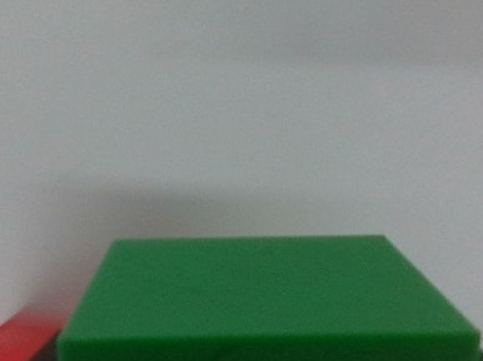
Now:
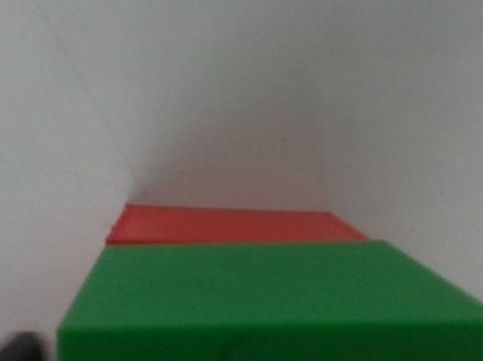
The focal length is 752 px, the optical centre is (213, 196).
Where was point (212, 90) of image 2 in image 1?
[86, 238]
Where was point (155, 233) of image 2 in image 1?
[25, 339]
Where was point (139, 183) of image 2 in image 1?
[25, 299]
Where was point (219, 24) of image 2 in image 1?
[97, 193]
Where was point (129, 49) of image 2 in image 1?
[30, 202]
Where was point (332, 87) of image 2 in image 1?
hidden
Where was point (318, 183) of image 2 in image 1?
hidden
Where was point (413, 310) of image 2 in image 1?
on the gripper
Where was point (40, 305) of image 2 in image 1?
out of view
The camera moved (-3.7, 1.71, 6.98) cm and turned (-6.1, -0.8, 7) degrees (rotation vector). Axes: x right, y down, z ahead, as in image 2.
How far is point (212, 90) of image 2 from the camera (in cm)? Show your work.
In image 1: (86, 238)
Lens distortion: small
With the camera's turn undone = (86, 238) rotated by (6.1, 0.8, -7) degrees = (98, 173)
Disparity in x = 98 - 212 = -114 px
Pixels from centre = 98 - 213 = -115 px
Depth = (focal length * move right - pixels from centre * move ahead) / disparity = (752 * (-3.7) - (-115) * 6.98) / (-114) = (-2782.4 - (-802.7)) / (-114) = -1979.7 / (-114) = 17.4 cm
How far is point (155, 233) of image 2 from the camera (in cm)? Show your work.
In image 1: (25, 339)
Lens distortion: small
With the camera's turn undone = (25, 339) rotated by (6.1, 0.8, -7) degrees = (53, 278)
Disparity in x = 53 - 155 = -102 px
Pixels from centre = 53 - 213 = -160 px
Depth = (focal length * move right - pixels from centre * move ahead) / disparity = (752 * (-3.7) - (-160) * 6.98) / (-102) = (-2782.4 - (-1116.8)) / (-102) = -1665.6 / (-102) = 16.3 cm
